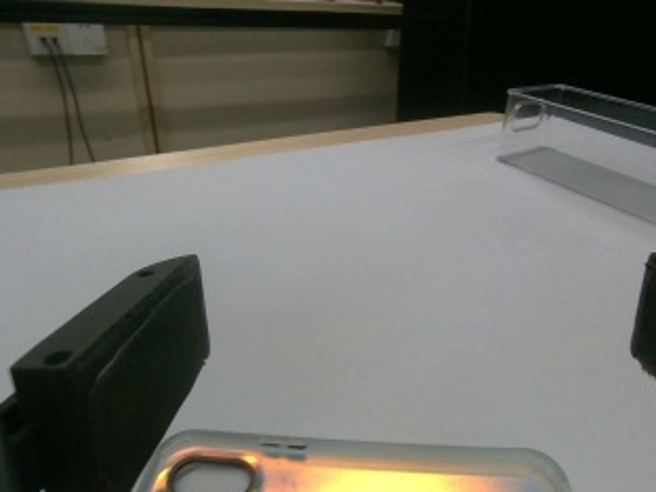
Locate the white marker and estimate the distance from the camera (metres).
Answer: not in view
Point to the phone case.
Answer: 347,469
The white table at 347,234 — depth, in metres?
Answer: 0.33 m
